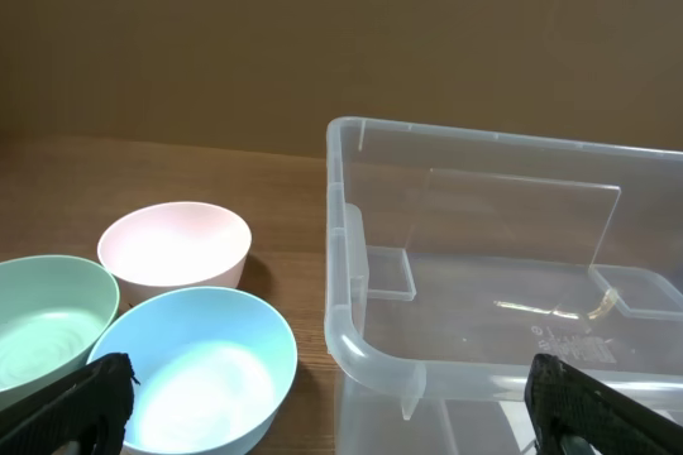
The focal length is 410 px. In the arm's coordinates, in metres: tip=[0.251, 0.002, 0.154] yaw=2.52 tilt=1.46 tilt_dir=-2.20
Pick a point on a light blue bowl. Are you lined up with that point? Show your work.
Light blue bowl: at (200, 367)
Going straight down, the gripper lands: below the picture
Offset right in the picture ~ -0.074 m
Offset up in the picture ~ 0.127 m
Picture right, in the arm's axes = (cos(yaw), sin(yaw)) = (cos(2.52), sin(2.52)) = (-0.813, 0.582)
Picture up, in the arm's axes = (-sin(yaw), cos(yaw)) = (-0.582, -0.813)
Move = offset right * picture right + offset up * picture up = -0.074 * (-0.813, 0.582) + 0.127 * (-0.582, -0.813) = (-0.014, -0.146) m
Target = tip + move = (0.251, 0.002) + (-0.014, -0.146) = (0.237, -0.144) m
Length of the move = sqrt((-0.014)**2 + (-0.146)**2) = 0.147 m
Lined up (within 0.02 m)? 0.147 >= 0.02, so no
